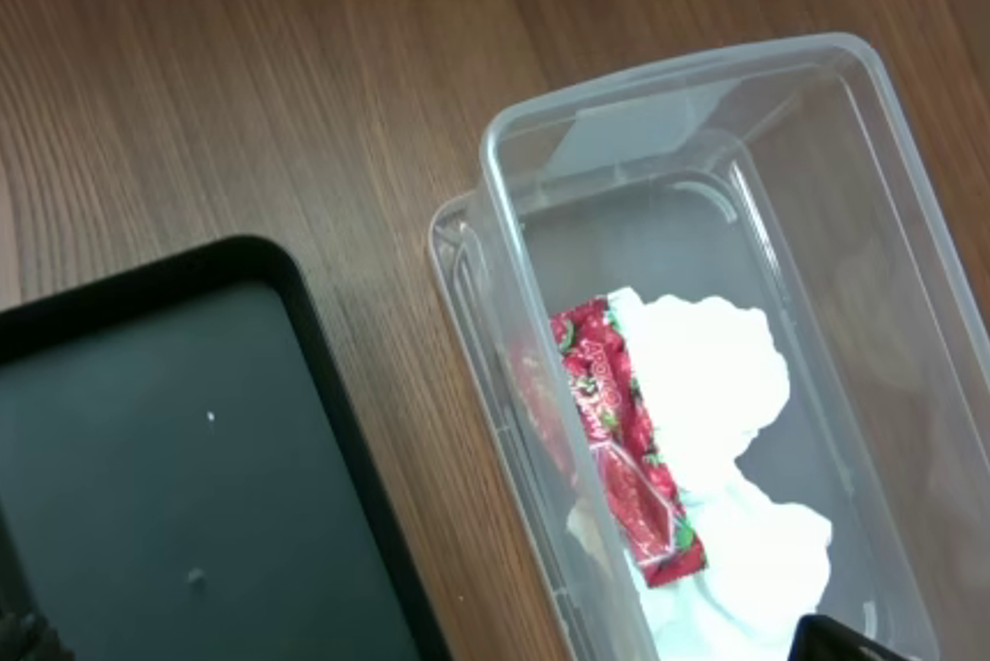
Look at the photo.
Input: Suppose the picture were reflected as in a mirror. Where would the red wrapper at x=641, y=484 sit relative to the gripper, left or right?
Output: left
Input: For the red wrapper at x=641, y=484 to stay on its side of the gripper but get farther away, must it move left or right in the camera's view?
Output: right
